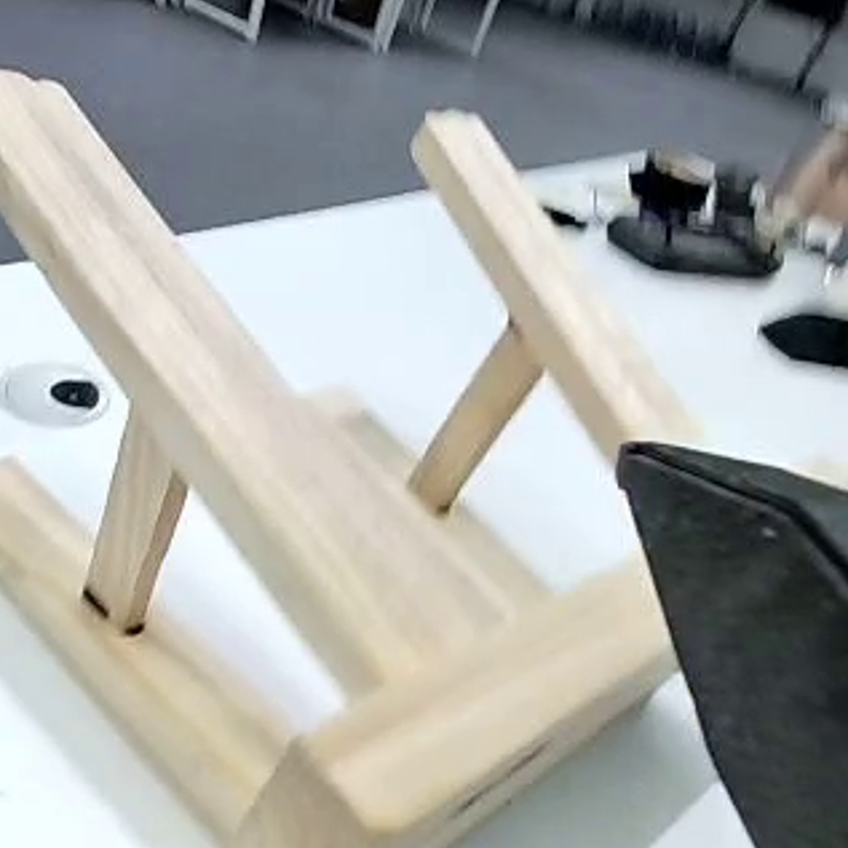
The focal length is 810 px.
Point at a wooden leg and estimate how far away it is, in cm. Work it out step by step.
Location: (143, 501)
Endpoints: (104, 515), (171, 534)
Apparent size = √((171 - 104)² + (534 - 515)²) = 70 px
Real size ≈ 2.3 cm
Depth = focal length × real size / apparent size = 810 × 2.3 / 70 = 26.6 cm
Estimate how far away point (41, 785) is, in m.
0.24
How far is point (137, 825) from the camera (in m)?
0.24
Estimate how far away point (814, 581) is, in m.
0.06
